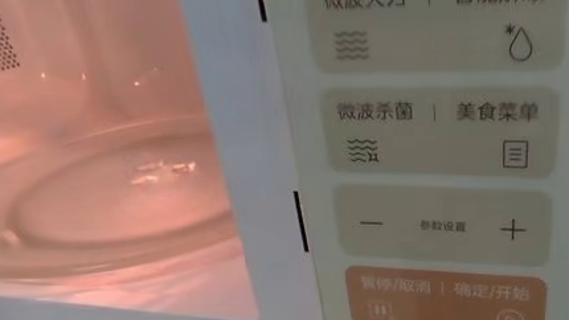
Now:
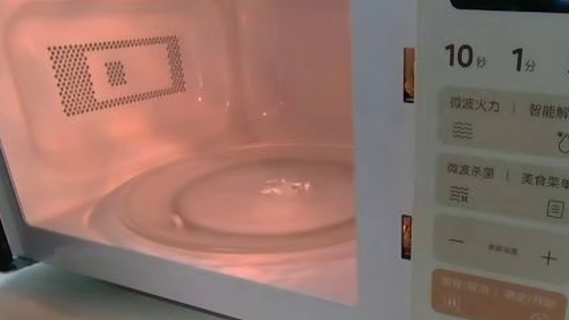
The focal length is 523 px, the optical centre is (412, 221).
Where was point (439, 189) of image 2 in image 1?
[333, 148]
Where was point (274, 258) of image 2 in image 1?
[147, 270]
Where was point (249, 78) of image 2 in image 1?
[106, 43]
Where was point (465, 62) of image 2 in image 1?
out of view
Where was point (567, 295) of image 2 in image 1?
[545, 279]
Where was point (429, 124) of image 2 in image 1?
[297, 44]
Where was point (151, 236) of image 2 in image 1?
out of view
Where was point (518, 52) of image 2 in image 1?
out of view
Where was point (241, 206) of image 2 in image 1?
[104, 205]
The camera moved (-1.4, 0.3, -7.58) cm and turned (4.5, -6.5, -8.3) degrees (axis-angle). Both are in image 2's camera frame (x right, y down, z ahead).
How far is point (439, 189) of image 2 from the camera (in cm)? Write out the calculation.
Same point in image 1: (333, 148)
Lens distortion: small
Without the rotation = (333, 148) rotated by (-4.5, 6.5, 8.3) degrees = (401, 184)
Disparity in x = 401 - 439 = -38 px
Pixels from centre = 401 - 412 = -11 px
Depth = (focal length · move right - pixels from centre · move ahead) / disparity = (523 · (-1.4) - (-11) · (-7.58)) / (-38) = (-732.2 - 83.38) / (-38) = -815.58 / (-38) = 21.5 cm
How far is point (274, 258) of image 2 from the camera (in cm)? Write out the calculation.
Same point in image 1: (147, 270)
Lens distortion: small
Without the rotation = (147, 270) rotated by (-4.5, 6.5, 8.3) degrees = (209, 275)
Disparity in x = 209 - 274 = -65 px
Pixels from centre = 209 - 412 = -203 px
Depth = (focal length · move right - pixels from centre · move ahead) / disparity = (523 · (-1.4) - (-203) · (-7.58)) / (-65) = (-732.2 - 1538.74) / (-65) = -2270.94 / (-65) = 34.9 cm
